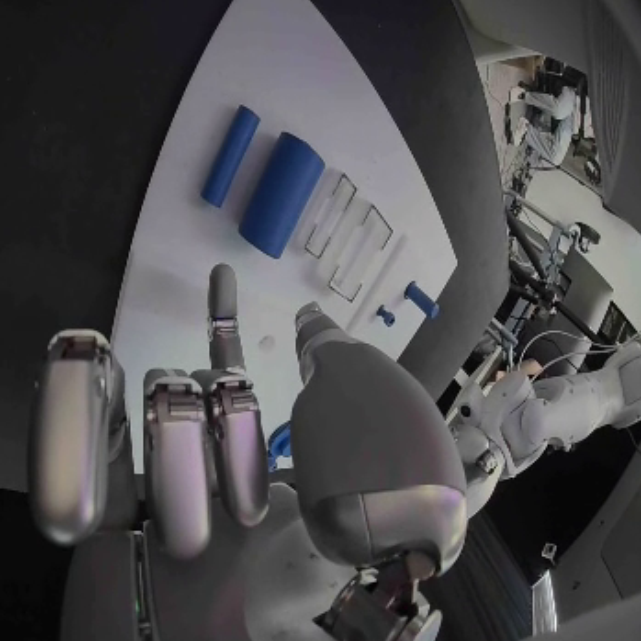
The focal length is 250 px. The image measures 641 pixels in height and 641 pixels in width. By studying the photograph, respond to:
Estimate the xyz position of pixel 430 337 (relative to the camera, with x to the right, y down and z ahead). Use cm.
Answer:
(20.8, 2.2, 44.6)

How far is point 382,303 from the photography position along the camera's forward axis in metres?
0.288

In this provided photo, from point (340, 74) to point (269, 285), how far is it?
5.68 inches

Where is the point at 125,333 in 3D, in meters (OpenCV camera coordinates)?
(-0.141, 0.005, 0.143)

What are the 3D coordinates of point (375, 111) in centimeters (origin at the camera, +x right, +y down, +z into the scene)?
(5.1, -13.7, 17.8)

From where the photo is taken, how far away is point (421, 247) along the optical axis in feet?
0.946

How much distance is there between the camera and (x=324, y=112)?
0.517ft

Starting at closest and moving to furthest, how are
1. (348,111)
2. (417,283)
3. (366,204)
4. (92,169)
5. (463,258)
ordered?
(92,169) → (348,111) → (366,204) → (417,283) → (463,258)

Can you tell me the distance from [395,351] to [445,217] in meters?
0.171

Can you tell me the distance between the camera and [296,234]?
19.2 centimetres

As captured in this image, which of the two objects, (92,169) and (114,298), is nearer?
(92,169)

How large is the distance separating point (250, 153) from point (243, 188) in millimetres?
20

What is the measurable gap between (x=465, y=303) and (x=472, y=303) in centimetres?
4.9

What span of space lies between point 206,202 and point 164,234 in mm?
32

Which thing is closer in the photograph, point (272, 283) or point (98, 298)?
point (98, 298)

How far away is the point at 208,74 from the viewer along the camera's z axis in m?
0.107

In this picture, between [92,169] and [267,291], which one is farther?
[267,291]

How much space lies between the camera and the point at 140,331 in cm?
15.0

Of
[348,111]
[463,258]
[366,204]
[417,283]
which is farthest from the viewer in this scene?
[463,258]

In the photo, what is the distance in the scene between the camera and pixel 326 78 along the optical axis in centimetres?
14.6

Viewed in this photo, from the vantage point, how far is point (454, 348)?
56.6 centimetres

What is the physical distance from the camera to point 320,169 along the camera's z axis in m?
0.146

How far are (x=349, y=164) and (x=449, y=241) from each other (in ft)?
0.677
